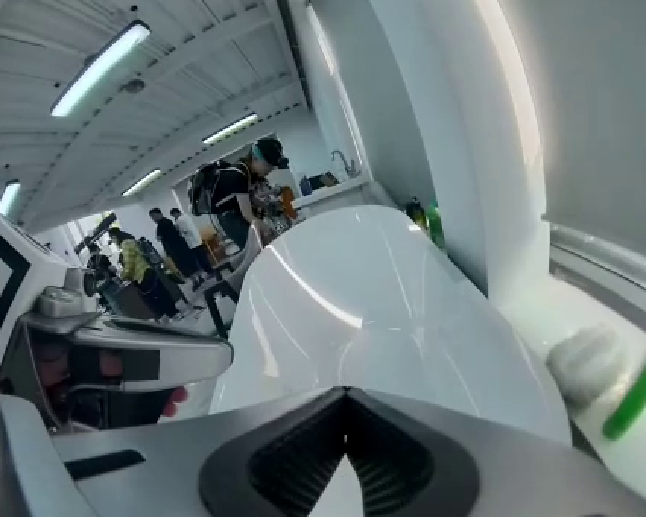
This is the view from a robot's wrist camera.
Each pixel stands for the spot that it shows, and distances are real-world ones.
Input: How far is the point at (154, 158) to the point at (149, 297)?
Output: ~275.7 centimeters.
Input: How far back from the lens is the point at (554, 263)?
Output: ~42.4 centimeters.
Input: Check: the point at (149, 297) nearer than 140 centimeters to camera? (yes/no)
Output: No.
